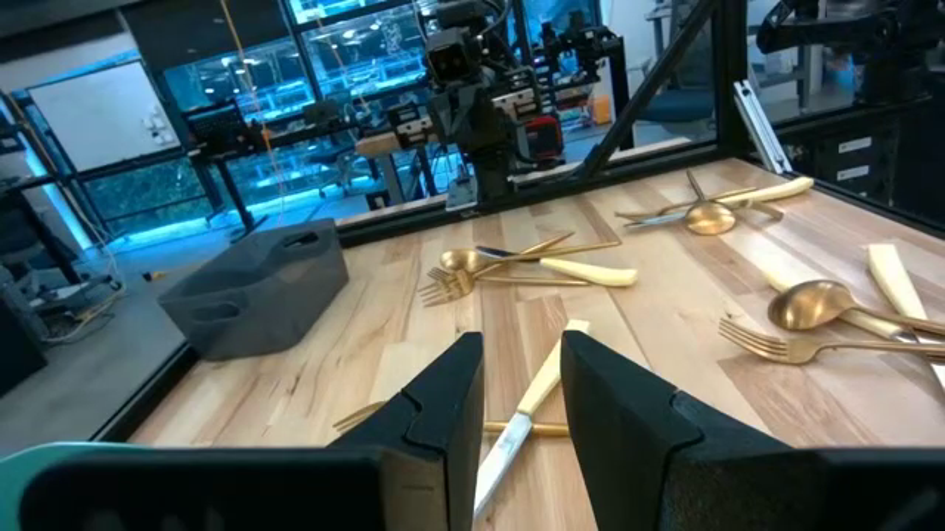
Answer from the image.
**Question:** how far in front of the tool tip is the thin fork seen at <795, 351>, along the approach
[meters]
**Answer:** 0.186

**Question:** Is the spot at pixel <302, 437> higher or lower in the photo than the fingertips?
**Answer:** lower

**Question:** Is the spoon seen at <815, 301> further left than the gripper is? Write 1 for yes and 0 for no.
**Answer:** 0

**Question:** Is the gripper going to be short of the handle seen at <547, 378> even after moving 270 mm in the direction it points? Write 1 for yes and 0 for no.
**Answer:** 0

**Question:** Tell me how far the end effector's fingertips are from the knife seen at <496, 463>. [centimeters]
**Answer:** 19.5

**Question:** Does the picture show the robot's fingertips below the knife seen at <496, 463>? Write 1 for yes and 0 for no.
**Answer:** 0

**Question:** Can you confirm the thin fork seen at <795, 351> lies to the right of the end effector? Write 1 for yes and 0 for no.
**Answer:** 1

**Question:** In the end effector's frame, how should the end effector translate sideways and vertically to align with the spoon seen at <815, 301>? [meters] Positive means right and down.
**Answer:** [0.231, 0.082]

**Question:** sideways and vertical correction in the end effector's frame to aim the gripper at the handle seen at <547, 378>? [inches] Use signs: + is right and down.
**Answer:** [1.5, 5.2]

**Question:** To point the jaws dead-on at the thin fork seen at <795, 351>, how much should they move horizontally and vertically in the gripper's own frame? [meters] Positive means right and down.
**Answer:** [0.203, 0.105]

